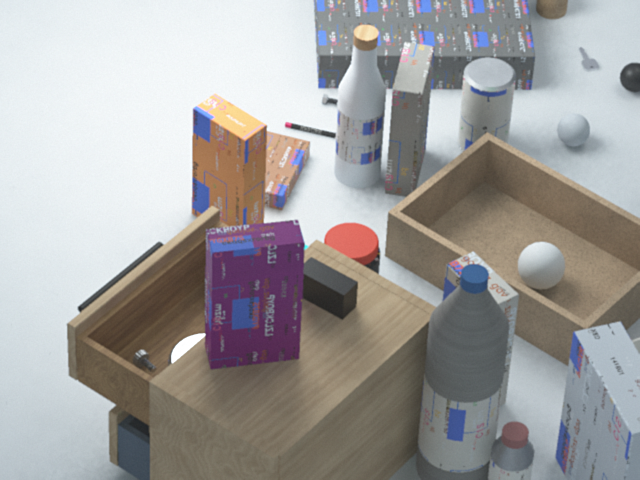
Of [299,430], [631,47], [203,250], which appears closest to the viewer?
[299,430]

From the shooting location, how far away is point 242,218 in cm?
336.8

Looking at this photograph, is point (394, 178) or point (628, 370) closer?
point (628, 370)

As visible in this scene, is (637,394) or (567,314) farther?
(567,314)

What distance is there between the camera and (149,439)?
3.049 metres

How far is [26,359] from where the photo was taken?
3247 mm

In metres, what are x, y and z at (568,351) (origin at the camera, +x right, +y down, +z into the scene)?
(0.296, 0.133, 3.257)

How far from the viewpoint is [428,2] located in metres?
3.674

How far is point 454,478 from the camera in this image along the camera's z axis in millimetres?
3097

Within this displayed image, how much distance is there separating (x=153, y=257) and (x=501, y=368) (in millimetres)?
416

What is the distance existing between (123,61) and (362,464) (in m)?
0.836

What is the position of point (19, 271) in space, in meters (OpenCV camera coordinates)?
(-0.369, 0.039, 3.354)

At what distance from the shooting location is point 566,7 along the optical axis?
12.310 feet

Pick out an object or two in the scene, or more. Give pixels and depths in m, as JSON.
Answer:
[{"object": "bottle", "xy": [512, 454], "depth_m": 3.057}]

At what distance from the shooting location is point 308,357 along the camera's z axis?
9.733 ft

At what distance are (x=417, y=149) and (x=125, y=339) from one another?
523 millimetres

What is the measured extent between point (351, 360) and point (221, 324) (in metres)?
0.158

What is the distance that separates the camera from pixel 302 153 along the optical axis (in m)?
3.493
